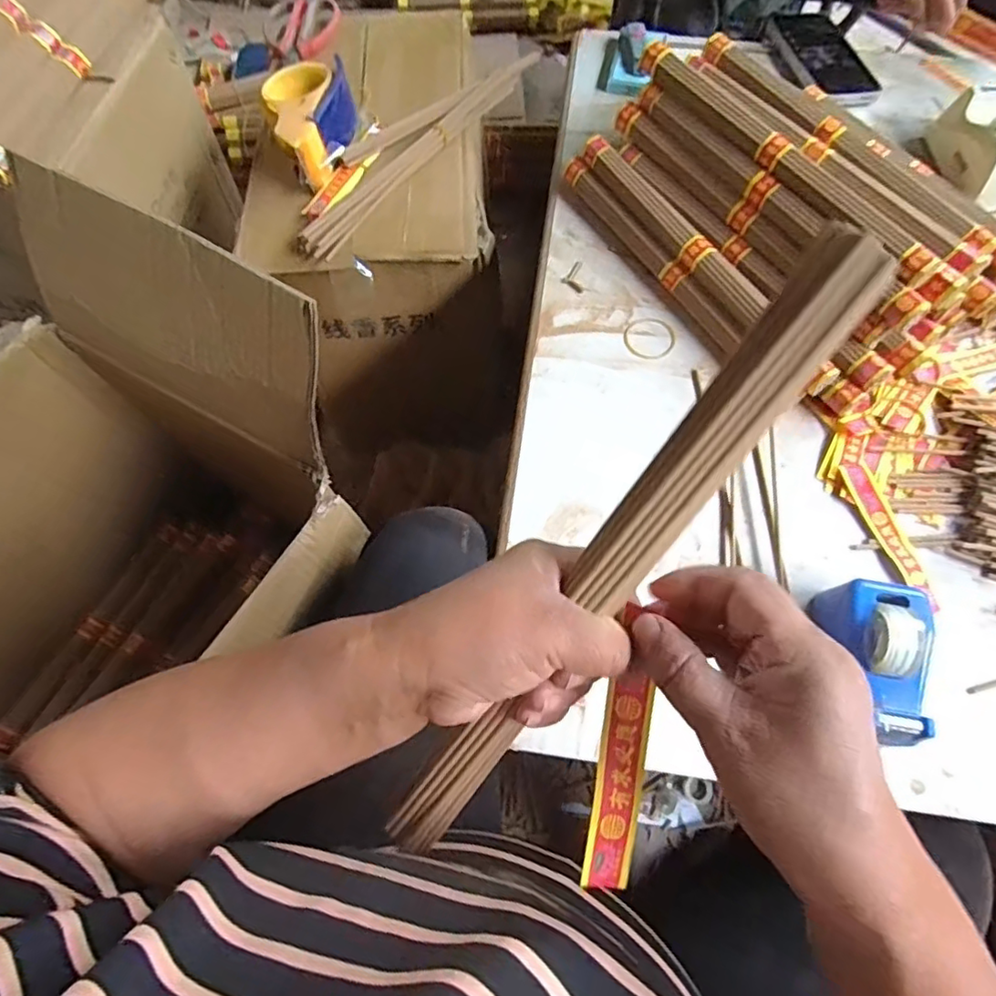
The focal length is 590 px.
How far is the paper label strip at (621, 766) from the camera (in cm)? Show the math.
Edge pixels: (634, 670), (604, 889)
True span ~ 9.4 cm
Span in the image = sqrt((634 - 604)**2 + (889 - 670)**2) = 221 px
Distance = focal length * true span / span in the image = 590 * 9.4 / 221 = 25.1 cm
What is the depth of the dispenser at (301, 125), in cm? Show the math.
Edge pixels: (288, 65), (329, 183)
True span ~ 13.5 cm
Span in the image = sqrt((329 - 288)**2 + (183 - 65)**2) = 125 px
Distance = focal length * true span / span in the image = 590 * 13.5 / 125 = 63.7 cm
